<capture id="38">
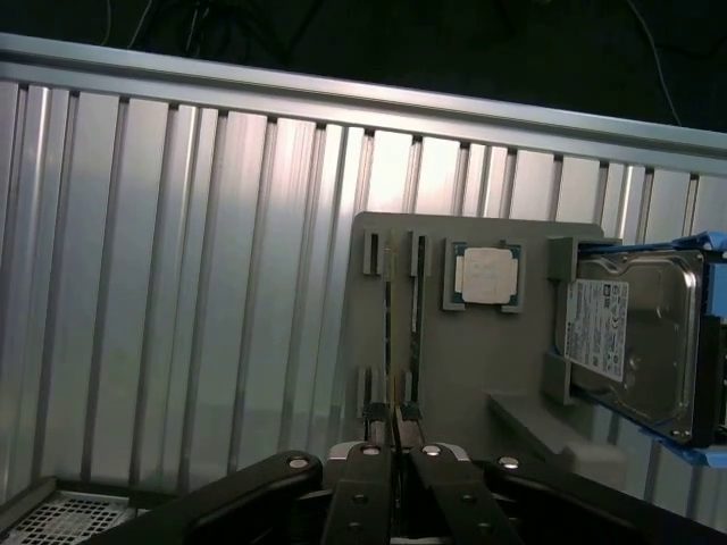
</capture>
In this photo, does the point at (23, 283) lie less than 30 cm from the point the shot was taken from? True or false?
False

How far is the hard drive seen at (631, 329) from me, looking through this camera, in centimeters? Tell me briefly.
Somewhere near 26.5 cm.

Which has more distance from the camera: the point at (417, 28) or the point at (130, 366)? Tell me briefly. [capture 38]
The point at (417, 28), it's more distant.

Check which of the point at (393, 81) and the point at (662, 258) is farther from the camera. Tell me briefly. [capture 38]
The point at (393, 81), it's more distant.

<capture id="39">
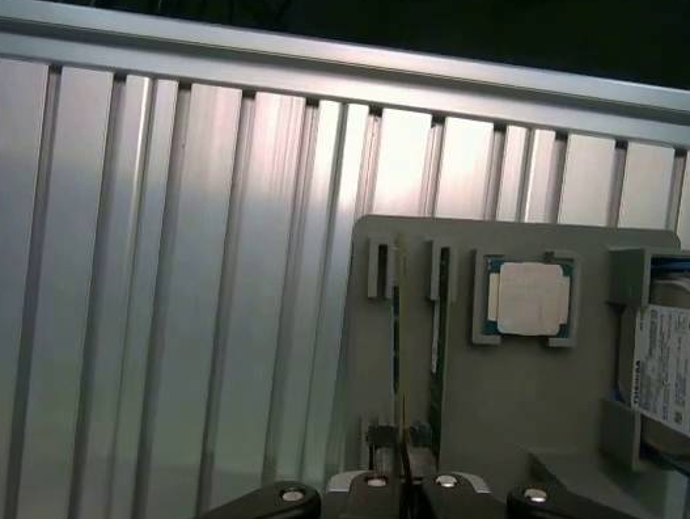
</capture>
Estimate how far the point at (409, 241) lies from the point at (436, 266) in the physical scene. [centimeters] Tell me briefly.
Just about 3.1 cm.

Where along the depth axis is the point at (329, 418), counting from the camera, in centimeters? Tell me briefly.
It's 32.2 cm away.

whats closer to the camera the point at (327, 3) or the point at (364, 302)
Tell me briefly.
Going with the point at (364, 302).

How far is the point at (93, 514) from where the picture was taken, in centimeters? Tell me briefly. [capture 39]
Approximately 32.1 cm.

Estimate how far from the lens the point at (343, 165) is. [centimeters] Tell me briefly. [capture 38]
I'd say 36.7 cm.

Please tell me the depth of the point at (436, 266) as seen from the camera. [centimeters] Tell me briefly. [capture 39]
29.4 cm, roughly.

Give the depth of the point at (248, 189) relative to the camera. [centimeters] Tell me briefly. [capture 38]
Estimated at 36.4 cm.

